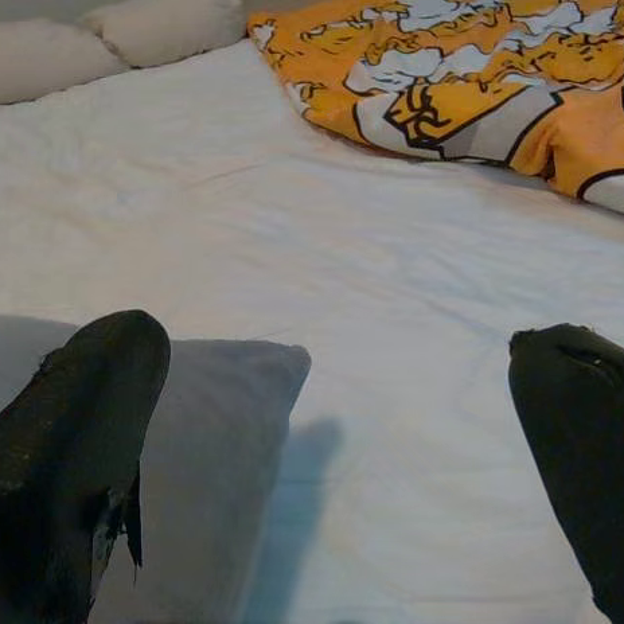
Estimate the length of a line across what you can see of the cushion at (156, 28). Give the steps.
Actual size ≈ 25.7 cm
Endpoints: (106, 43), (241, 5)
Size in the image = √((241 - 106)² + (43 - 5)²) = 140 px
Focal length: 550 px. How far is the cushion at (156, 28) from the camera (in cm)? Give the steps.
Depth = focal length · actual size / size in the image = 550 · 25.7 / 140 = 101.0 cm
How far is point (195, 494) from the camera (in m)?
0.20
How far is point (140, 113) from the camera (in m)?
0.81
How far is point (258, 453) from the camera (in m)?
0.23
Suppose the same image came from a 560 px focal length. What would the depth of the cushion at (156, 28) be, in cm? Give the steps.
Depth = focal length · actual size / size in the image = 560 · 25.7 / 140 = 102.8 cm
